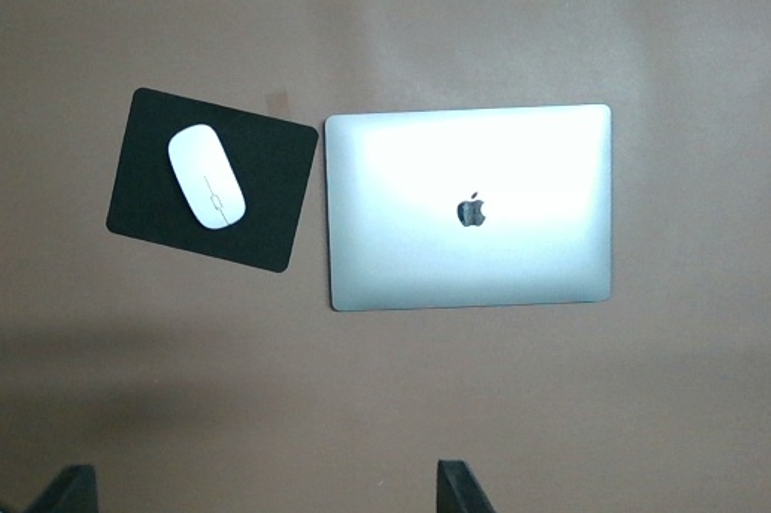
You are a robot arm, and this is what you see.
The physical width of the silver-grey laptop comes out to 0.21 m.
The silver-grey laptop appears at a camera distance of 0.62 m.
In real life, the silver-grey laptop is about 0.30 m long.
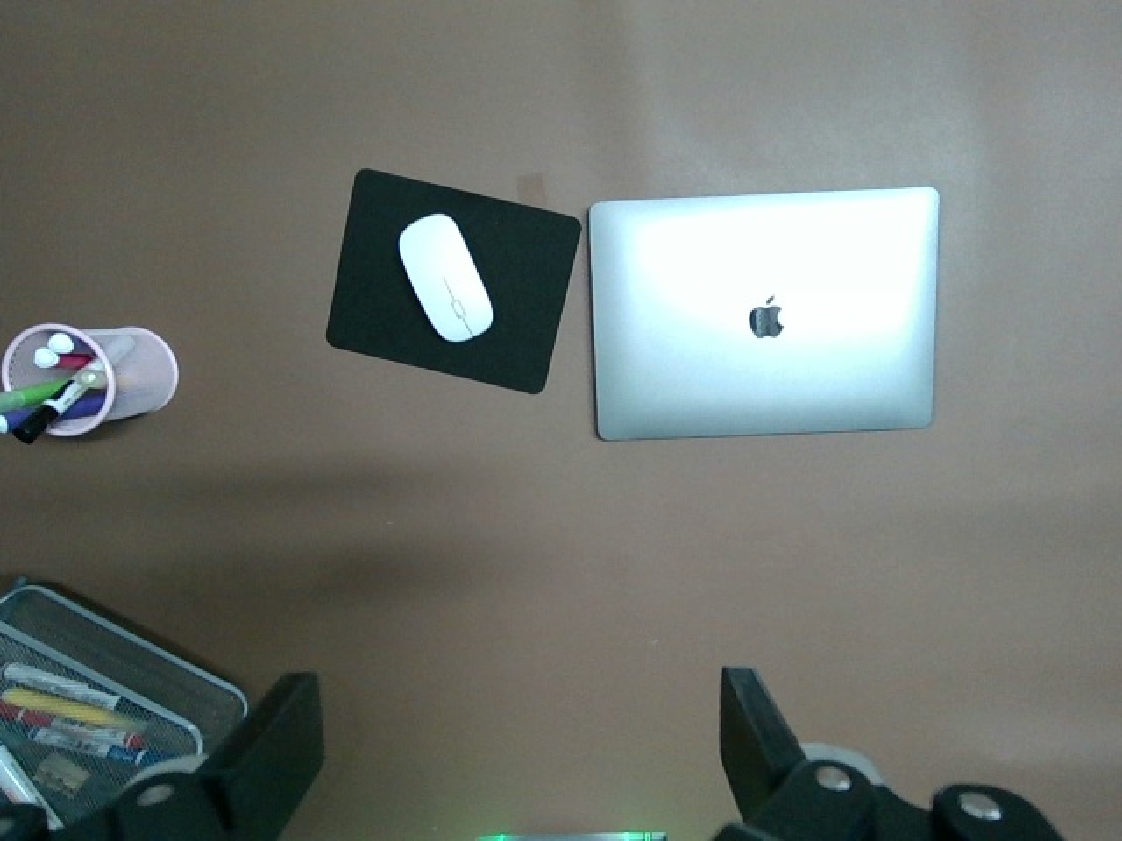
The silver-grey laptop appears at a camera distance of 0.60 m.
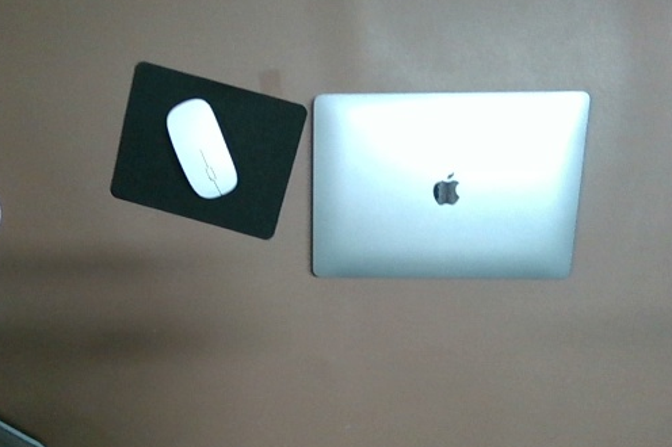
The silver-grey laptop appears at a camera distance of 0.60 m.
